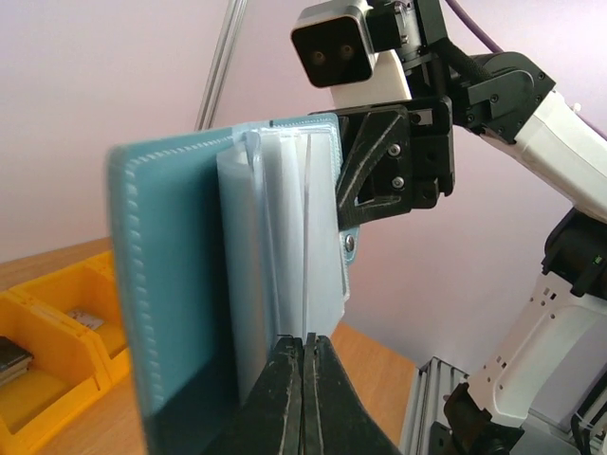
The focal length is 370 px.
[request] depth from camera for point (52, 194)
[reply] 25.7 in.
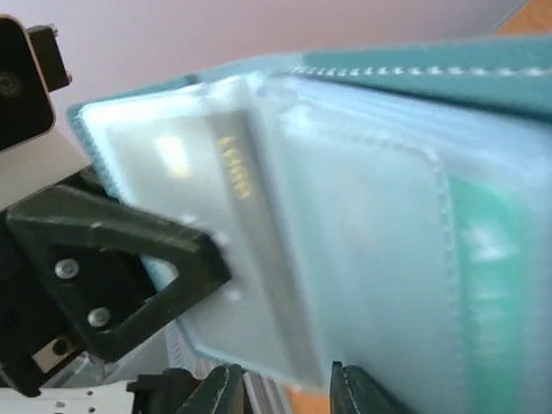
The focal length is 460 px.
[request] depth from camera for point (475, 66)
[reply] 2.6 in.
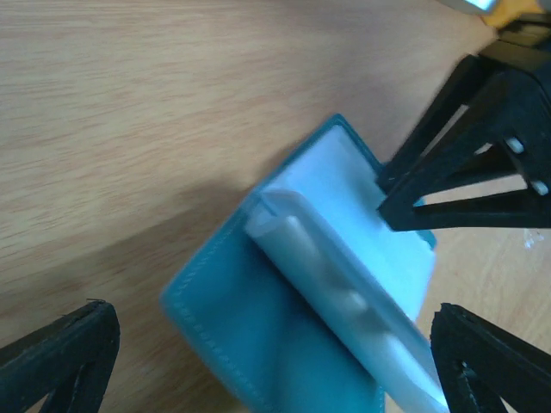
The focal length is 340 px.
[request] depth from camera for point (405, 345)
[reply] 5.0 in.
